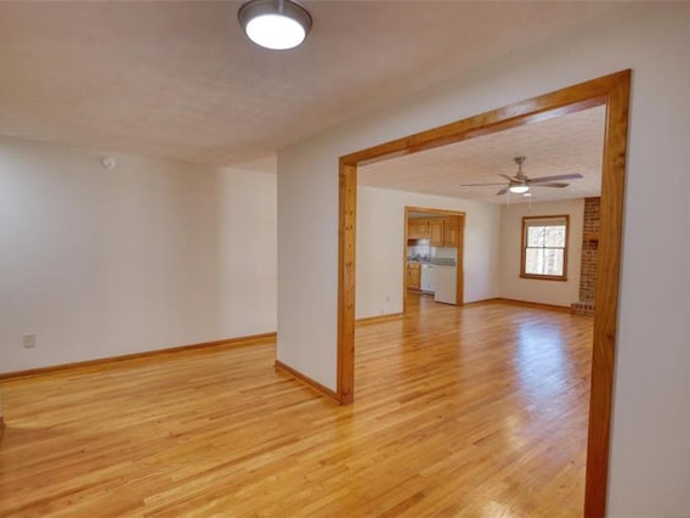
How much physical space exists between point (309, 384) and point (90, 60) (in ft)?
9.91

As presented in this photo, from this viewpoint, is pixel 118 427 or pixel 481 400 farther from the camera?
pixel 481 400

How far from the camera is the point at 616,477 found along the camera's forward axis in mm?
1585

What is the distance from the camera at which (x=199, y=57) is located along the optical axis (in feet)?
6.33

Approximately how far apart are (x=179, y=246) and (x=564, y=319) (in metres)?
6.83

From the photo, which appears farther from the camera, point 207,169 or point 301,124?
point 207,169

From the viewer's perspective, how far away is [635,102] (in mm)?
1499

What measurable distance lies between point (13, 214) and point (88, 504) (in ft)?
9.94

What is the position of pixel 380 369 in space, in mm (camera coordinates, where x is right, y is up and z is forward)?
(396, -1231, 4099)

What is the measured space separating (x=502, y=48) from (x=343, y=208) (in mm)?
1633

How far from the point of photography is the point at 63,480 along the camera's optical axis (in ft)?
6.85

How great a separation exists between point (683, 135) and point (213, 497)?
2.71 m

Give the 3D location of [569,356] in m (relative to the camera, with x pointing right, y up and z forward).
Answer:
(2.80, -1.22, 4.67)

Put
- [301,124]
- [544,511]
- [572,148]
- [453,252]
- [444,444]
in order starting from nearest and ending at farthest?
1. [544,511]
2. [444,444]
3. [301,124]
4. [572,148]
5. [453,252]

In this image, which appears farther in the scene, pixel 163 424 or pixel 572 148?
pixel 572 148

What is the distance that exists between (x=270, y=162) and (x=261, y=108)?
1904mm

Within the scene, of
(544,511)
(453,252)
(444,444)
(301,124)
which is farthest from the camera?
(453,252)

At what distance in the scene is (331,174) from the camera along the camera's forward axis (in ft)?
10.7

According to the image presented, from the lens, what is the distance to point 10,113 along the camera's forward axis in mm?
2762

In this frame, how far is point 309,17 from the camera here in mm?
1556

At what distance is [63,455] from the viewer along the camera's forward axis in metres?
2.33

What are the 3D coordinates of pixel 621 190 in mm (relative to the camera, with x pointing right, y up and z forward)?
(1129, 282, 1531)

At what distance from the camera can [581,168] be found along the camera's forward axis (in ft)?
15.5
